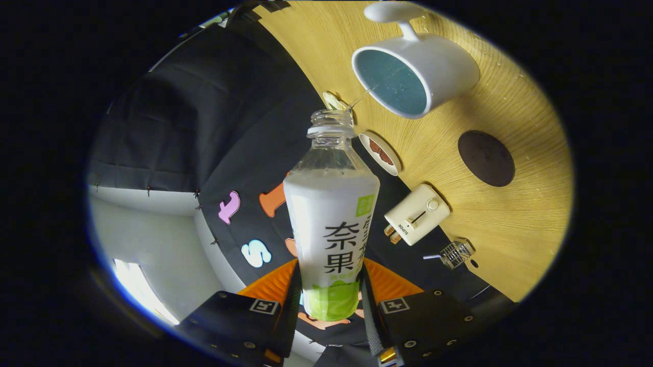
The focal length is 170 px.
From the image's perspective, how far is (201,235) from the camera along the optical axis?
80.48 inches

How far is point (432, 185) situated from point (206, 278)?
3050mm

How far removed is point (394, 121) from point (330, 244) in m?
0.356

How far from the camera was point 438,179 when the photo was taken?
0.358 meters

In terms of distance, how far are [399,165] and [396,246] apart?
1.351 feet

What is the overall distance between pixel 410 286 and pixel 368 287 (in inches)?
1.18

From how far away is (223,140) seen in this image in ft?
3.365

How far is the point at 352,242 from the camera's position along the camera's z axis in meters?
0.095

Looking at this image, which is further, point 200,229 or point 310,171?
point 200,229

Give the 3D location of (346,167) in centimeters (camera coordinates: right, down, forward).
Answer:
(0.8, -1.4, 8.9)

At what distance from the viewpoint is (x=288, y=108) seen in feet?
3.031

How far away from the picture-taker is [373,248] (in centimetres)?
68.2

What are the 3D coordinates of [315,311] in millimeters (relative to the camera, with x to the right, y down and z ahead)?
(-15, 127, 113)

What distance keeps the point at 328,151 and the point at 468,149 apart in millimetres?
243

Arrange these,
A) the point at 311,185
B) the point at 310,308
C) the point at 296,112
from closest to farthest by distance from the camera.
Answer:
the point at 311,185 < the point at 310,308 < the point at 296,112

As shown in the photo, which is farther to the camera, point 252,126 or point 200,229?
point 200,229

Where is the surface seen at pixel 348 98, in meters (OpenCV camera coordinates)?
(0.052, -0.311, 0.422)

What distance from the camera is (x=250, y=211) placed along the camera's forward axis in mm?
934

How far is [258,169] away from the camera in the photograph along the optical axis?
0.945 meters

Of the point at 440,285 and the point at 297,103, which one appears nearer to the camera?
the point at 440,285

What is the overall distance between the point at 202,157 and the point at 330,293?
4.757ft

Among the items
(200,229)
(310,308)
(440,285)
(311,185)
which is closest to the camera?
(311,185)

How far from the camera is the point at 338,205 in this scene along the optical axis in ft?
0.272
